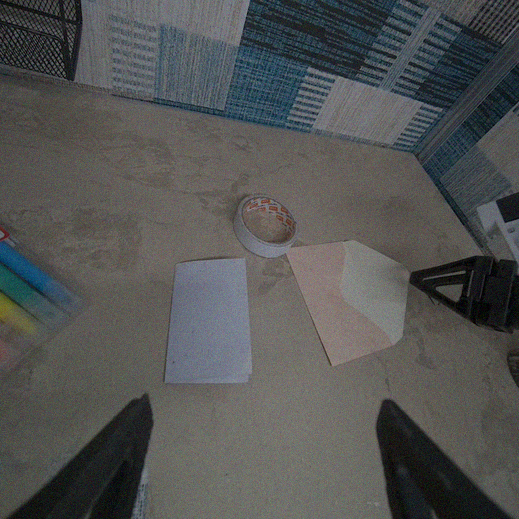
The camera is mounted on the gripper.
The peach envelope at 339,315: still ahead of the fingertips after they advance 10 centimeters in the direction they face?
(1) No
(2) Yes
2
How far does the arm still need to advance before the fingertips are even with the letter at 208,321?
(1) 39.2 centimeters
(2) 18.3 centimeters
2
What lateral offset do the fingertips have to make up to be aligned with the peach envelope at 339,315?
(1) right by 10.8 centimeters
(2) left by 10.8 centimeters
1
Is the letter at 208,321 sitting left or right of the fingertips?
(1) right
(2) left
2
